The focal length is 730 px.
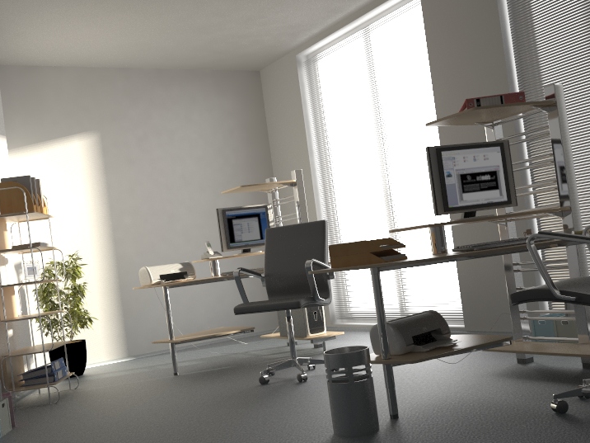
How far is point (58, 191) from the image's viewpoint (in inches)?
283

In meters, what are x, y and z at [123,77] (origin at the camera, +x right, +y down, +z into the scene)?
(-1.78, -1.50, 7.65)

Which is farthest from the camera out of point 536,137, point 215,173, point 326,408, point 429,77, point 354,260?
point 215,173

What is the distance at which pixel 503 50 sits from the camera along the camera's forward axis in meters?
5.38

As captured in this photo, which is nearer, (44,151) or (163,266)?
(163,266)

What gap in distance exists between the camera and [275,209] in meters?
6.79

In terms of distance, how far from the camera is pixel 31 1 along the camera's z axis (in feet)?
18.4

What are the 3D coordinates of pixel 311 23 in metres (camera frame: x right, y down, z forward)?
(0.15, -1.88, 7.01)

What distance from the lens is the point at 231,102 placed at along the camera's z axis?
8268mm

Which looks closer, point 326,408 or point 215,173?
point 326,408

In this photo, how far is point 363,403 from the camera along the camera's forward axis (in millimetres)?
3179

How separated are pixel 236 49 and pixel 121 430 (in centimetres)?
462

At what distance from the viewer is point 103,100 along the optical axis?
24.7 feet

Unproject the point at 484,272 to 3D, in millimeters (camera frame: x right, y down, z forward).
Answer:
(1489, 402, 5730)

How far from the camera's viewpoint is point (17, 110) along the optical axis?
7.08 meters

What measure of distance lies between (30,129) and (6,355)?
268 cm

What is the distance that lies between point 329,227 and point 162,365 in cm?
236

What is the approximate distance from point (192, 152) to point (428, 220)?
282 cm

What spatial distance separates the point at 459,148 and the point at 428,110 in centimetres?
248

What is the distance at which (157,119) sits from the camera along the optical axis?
7800 millimetres

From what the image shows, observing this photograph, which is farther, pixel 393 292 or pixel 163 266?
pixel 393 292

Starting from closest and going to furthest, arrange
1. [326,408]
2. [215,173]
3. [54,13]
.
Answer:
[326,408]
[54,13]
[215,173]

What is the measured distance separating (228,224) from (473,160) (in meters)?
2.79
